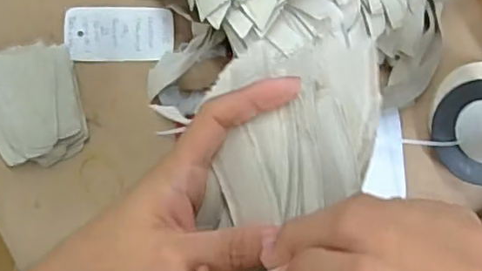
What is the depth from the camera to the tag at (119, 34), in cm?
57.3
